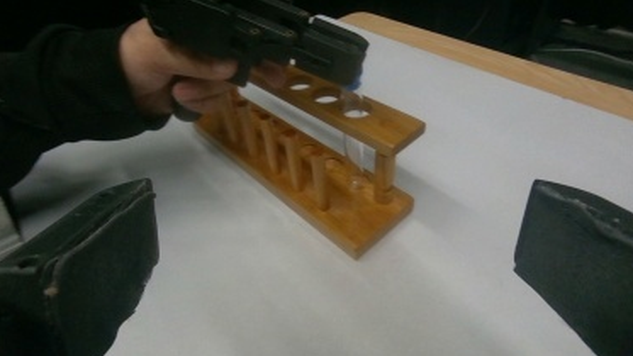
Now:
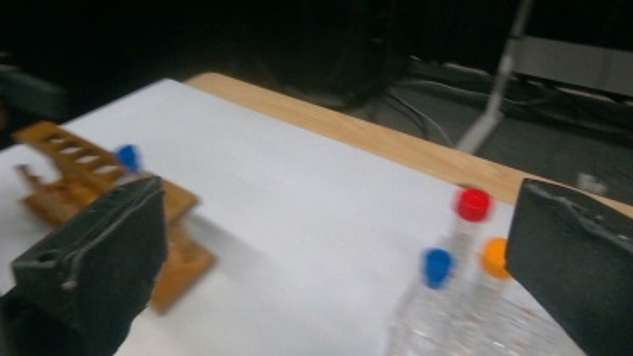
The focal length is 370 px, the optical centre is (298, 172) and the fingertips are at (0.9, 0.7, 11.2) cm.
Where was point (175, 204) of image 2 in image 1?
[402, 131]
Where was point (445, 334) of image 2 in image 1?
out of view
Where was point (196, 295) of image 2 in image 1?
[392, 241]
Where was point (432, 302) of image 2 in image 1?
out of view
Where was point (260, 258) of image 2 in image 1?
[460, 210]
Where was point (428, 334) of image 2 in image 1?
out of view
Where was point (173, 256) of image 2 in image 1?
[368, 194]
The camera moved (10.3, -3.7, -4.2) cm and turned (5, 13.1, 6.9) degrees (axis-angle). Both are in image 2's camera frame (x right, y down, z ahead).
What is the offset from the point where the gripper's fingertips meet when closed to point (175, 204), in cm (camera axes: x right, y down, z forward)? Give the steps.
In image 1: (402, 131)
Lens distortion: small
With the camera's turn undone = (402, 131) rotated by (-5, -13.1, -6.9) degrees = (311, 158)
Parallax in x = 311 − 175 = 136 px
Pixels from centre = 311 − 298 = 13 px
Depth = (focal length × move right − pixels from centre × move ahead) ÷ parallax = (370 × 10.3 − 13 × (-4.2)) ÷ 136 = (3811 − (-54.6)) ÷ 136 = 3865.6 ÷ 136 = 28.4 cm
Right of the camera = (x − centre x) × depth ÷ focal length = (175 − 298) × 28.4 ÷ 370 = -9.4 cm
Down from the camera = (y − centre y) × depth ÷ focal length = (204 − 172) × 28.4 ÷ 370 = 2.5 cm
Offset = (right, down, depth) − fingertips = (-9.4, 2.5, 28.4) − (0.9, 0.7, 11.2) = (-10.3, 1.8, 17.2) cm
Would closing now pinch that exact spot? no
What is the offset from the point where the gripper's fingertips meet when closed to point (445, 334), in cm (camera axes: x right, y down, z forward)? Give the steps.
In image 1: out of view, so can't triangulate
Depth by eye ≈ 22.8 cm
Right of the camera ≈ 9.2 cm
Down from the camera ≈ 10.1 cm
Offset = (right, down, depth) − fingertips = (9.2, 10.1, 22.8) − (0.9, 0.7, 11.2) = (8.3, 9.4, 11.6) cm
Would closing now pinch that exact spot? no
